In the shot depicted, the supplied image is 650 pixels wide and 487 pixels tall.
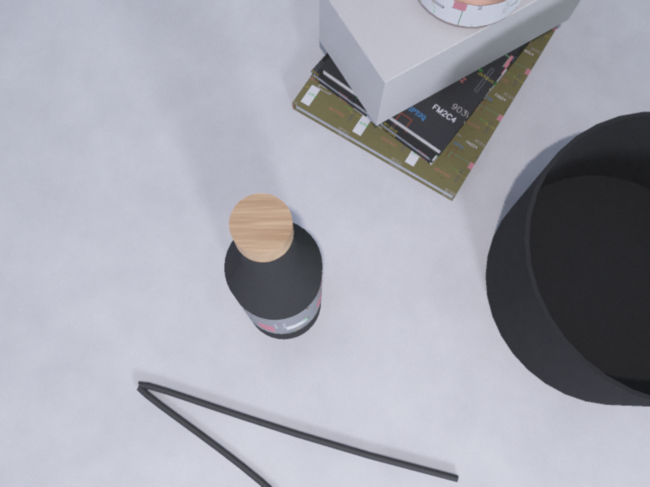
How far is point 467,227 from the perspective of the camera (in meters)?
0.550

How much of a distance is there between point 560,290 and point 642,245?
0.081 m

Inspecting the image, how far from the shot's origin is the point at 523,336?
1.563ft

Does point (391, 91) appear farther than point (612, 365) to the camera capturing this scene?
No

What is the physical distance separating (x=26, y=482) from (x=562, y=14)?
564 mm

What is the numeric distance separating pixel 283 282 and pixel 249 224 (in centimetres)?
6.4

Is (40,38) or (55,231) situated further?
(40,38)

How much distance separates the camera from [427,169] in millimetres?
550

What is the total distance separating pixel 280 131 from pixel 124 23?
0.178 meters

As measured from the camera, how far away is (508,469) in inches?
19.78

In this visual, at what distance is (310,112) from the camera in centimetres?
56.2

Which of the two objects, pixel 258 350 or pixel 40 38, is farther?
pixel 40 38

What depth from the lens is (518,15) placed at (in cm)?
49.1

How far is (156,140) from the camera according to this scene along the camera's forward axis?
1.858 feet

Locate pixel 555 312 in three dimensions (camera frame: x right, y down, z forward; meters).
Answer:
(0.186, 0.056, 0.529)

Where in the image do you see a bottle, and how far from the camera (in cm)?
[273, 267], 33.6 cm

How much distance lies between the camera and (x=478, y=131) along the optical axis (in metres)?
0.559

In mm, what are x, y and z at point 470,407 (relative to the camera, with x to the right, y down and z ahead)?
(114, 129, 513)
